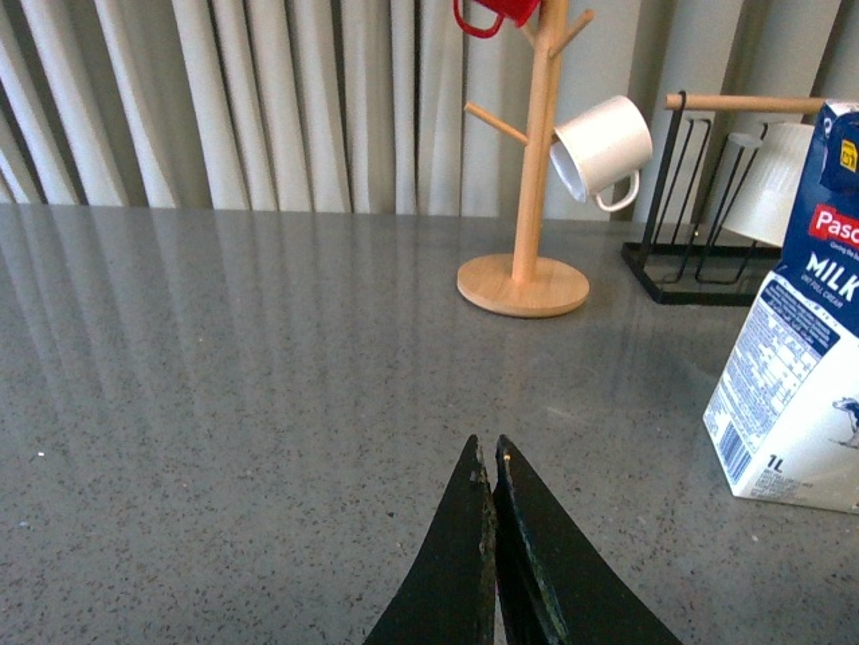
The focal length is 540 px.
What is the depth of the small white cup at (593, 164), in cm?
48.0
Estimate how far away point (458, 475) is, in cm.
8.6
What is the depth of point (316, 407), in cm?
35.7
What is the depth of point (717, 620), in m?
0.235
